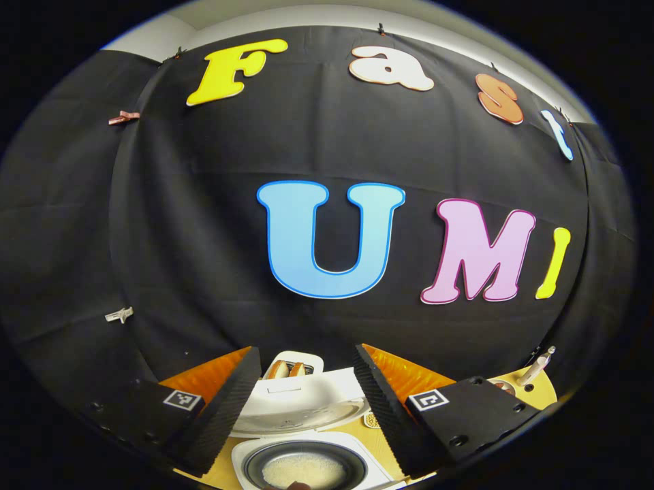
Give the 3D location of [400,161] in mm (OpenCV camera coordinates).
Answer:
(176, -220, 455)

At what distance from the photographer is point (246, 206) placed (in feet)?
1.62

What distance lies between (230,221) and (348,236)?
294 mm

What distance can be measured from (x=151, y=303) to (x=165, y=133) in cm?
60.7

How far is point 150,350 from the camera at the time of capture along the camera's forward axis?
48.8 cm

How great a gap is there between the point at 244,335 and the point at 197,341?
0.19 meters

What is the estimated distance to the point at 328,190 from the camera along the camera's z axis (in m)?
0.48

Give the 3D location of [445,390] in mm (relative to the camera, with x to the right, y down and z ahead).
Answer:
(55, 72, 65)

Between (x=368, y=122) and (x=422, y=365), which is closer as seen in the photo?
(x=368, y=122)

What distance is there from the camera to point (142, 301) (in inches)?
19.42

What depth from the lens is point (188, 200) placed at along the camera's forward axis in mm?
481

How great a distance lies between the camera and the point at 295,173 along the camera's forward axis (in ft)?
1.56

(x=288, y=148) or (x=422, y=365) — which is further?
(x=422, y=365)

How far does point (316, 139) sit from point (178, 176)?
1.254ft

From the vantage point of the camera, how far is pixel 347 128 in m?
0.45

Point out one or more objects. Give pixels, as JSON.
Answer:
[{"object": "dark pot", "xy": [255, 465]}]

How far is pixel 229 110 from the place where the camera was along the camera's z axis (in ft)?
1.45

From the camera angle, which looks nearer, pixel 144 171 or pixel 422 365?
pixel 144 171
